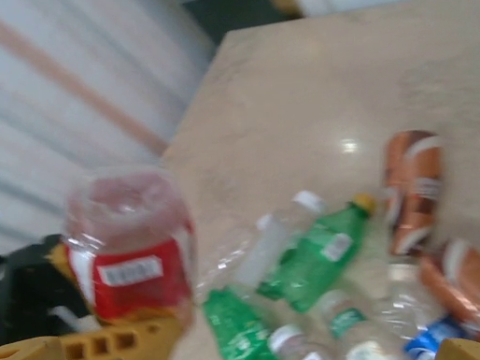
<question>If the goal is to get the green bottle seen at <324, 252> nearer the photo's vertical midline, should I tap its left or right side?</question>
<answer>right</answer>
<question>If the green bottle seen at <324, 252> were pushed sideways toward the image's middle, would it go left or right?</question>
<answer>left</answer>
